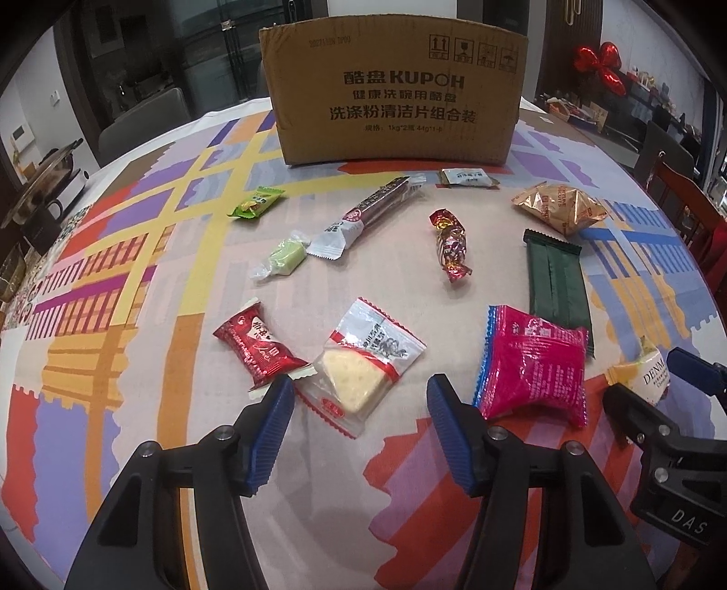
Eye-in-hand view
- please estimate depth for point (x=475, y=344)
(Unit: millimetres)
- about 145 millimetres
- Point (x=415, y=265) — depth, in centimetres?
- about 17.7 centimetres
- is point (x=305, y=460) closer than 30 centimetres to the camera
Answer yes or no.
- yes
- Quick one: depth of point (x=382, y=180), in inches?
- about 9.2 inches
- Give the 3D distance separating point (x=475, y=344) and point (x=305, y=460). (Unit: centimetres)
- about 10.8 centimetres
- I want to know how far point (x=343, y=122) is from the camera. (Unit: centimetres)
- about 21.4 centimetres
